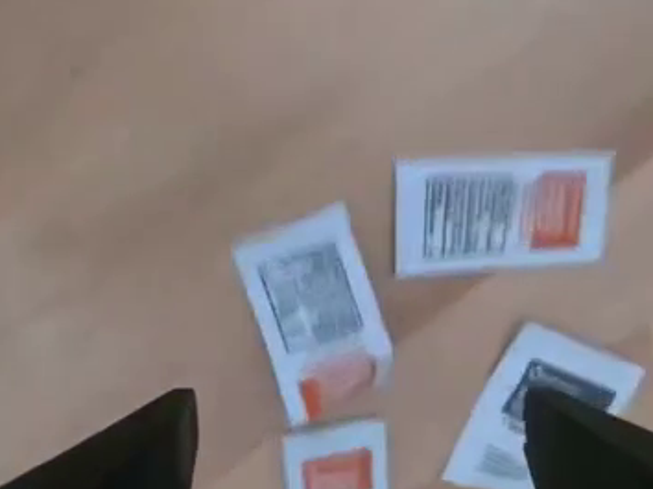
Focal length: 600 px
Teleop check — nudging the hand 0.1 metres forward, would it still be short of the orange-printed packet at (336, 456)? (yes/no)
Answer:
No
Teleop check — nudging the hand 0.046 metres forward, would it still be short of the small white orange-banded paper packet at (493, 211)? (yes/no)
Answer:
Yes
Is the closest approach of the TCP's axis to the small white orange-banded paper packet at (493, 211) within 0.03 metres? (yes/no)
Answer:
No
Which way, up or down in its own camera frame, should the end effector shift to point directly at the orange-printed packet at (336, 456)?
Answer:
Down
